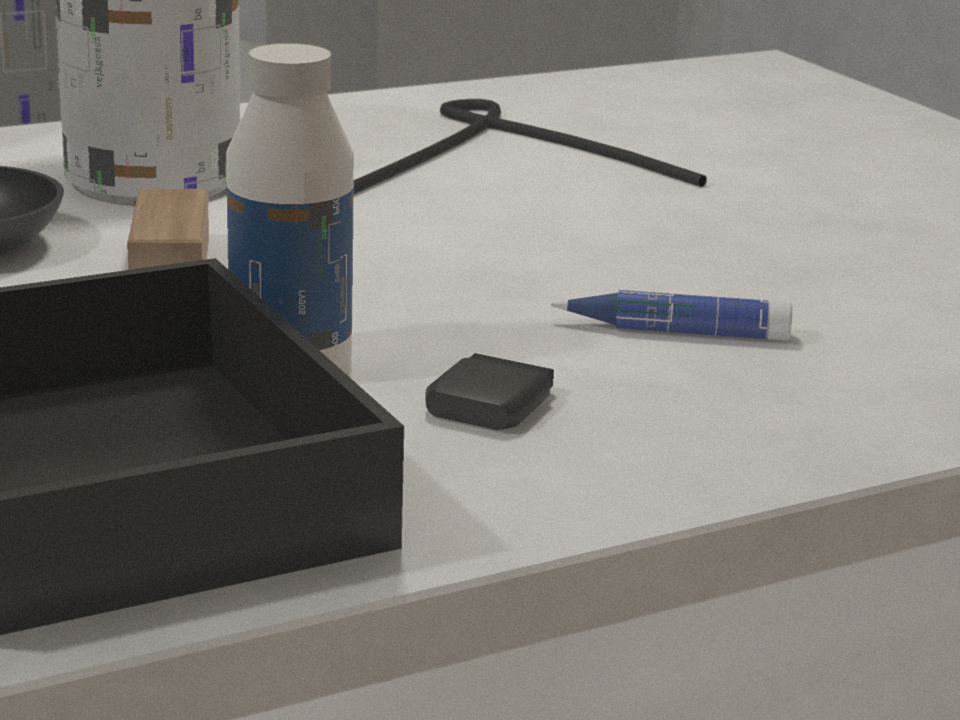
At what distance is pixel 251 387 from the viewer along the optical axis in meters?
0.714

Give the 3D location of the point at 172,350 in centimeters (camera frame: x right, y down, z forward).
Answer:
(-11.9, -0.4, 74.3)

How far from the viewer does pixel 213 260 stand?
740mm

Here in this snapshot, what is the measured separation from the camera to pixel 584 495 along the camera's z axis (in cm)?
66.4

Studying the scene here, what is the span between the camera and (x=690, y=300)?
799 millimetres

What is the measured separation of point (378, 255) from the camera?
88.2cm

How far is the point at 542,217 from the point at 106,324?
281mm

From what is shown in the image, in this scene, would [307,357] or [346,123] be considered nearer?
[307,357]

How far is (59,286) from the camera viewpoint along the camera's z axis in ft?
2.334

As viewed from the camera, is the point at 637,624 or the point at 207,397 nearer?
the point at 207,397

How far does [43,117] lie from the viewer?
311.8 centimetres

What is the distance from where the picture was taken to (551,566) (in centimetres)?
61.9

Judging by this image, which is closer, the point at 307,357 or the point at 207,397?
the point at 307,357

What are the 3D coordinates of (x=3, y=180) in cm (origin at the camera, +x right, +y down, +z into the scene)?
(-22.3, -8.4, 90.1)

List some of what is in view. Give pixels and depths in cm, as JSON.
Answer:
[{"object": "bottle", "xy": [294, 197], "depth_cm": 70.9}, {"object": "block", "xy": [168, 227], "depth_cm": 82.9}]

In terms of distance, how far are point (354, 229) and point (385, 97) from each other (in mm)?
241

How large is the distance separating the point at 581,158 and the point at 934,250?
209 millimetres

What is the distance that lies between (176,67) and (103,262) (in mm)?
109
